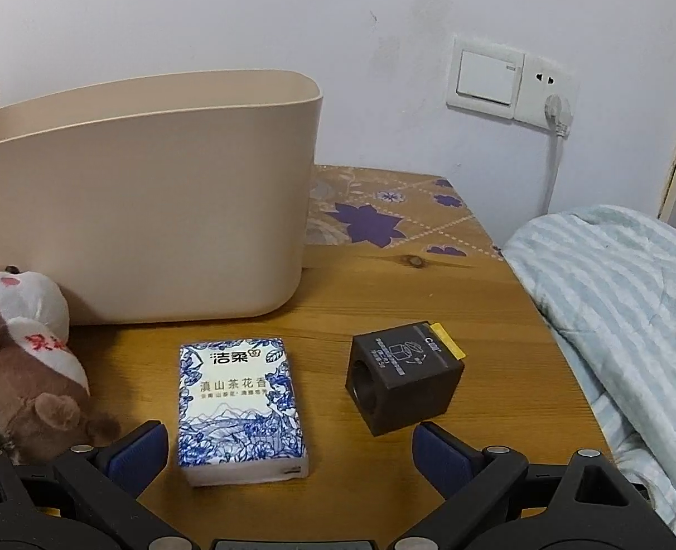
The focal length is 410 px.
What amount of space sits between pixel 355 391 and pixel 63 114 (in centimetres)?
34.2

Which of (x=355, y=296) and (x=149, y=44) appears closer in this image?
(x=355, y=296)

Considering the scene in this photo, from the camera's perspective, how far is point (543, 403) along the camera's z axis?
0.649ft

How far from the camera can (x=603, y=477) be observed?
0.073m

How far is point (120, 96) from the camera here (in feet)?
1.006

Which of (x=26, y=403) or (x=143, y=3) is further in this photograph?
(x=143, y=3)

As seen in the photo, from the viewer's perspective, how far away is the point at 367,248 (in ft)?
1.038

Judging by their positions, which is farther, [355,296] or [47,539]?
[355,296]

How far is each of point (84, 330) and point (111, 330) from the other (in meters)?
0.018

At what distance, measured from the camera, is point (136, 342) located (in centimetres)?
20.7

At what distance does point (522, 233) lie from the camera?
0.406 meters

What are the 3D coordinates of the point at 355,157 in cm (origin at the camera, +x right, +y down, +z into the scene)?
(2.2, -13.9, 48.2)

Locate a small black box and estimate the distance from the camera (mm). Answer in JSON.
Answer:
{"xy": [402, 377], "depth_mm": 162}

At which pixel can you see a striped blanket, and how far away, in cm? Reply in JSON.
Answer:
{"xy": [644, 329], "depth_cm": 25.8}

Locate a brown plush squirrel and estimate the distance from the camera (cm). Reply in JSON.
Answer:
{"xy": [14, 363], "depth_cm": 12.1}

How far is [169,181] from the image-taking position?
6.39 inches

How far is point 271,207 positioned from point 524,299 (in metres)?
0.194

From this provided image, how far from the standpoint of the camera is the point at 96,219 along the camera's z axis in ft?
0.537

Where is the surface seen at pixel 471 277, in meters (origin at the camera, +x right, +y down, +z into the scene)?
(0.098, 0.000, 0.298)

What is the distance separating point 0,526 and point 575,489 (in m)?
0.108
